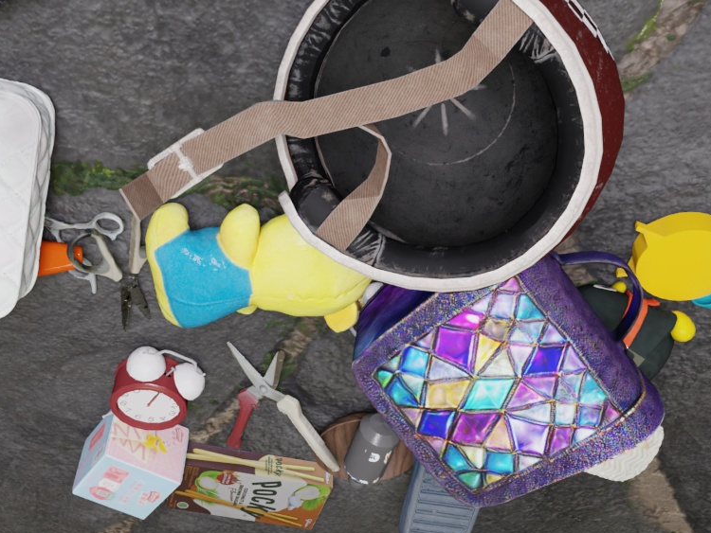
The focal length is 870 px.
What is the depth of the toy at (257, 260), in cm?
77.7
